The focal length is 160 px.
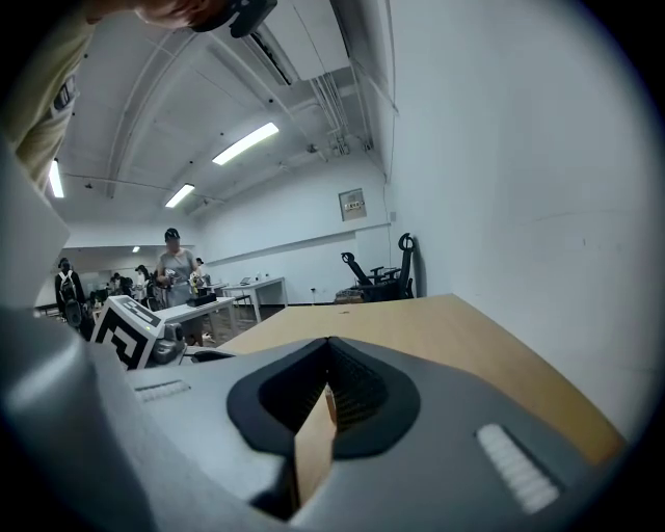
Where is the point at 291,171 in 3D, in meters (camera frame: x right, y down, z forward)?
(-0.777, -1.778, 2.826)

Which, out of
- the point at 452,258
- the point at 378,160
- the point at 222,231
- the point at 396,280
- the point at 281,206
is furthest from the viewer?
the point at 222,231

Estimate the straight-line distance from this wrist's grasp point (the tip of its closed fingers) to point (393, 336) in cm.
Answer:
46.6

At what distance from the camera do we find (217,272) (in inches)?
157.43

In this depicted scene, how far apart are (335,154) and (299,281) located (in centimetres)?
256.5

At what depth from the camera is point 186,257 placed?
1.371 meters

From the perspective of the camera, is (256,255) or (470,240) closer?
(470,240)

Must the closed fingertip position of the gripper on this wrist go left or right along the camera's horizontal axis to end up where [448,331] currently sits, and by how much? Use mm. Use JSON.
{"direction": "right", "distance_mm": 376}

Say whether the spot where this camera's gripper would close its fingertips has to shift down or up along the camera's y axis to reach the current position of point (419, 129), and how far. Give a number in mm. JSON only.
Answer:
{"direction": "up", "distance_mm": 796}

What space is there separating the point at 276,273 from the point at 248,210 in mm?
1610

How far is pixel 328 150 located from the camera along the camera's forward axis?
2483 millimetres

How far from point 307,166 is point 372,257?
214.5 centimetres

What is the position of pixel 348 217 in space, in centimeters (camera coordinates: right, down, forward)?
(31.3, -77.9, 270.8)

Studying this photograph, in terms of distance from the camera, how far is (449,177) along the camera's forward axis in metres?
0.540

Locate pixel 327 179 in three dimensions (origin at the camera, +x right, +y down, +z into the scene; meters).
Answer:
(-0.056, -1.532, 2.726)

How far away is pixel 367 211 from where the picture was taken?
2595 mm

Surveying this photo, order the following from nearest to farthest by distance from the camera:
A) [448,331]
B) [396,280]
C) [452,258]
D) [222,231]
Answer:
[448,331] → [452,258] → [396,280] → [222,231]

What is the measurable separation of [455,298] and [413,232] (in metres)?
0.955

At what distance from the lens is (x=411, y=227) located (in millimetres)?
1446

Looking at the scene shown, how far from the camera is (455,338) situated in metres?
0.363

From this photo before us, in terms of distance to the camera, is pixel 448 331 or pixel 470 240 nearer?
pixel 448 331

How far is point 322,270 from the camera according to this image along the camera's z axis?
3.051m

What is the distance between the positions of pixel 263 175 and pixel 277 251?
1.649 m

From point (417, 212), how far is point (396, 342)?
1101 millimetres

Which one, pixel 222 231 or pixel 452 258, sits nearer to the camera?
pixel 452 258

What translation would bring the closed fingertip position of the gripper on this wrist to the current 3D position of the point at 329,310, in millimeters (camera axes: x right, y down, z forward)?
(2, 220, 759)

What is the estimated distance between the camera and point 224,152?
167.7cm
